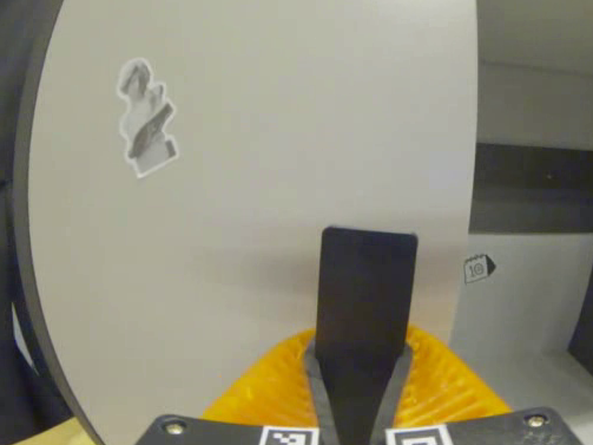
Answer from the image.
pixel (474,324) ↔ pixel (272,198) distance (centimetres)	40.1
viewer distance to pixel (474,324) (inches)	17.3
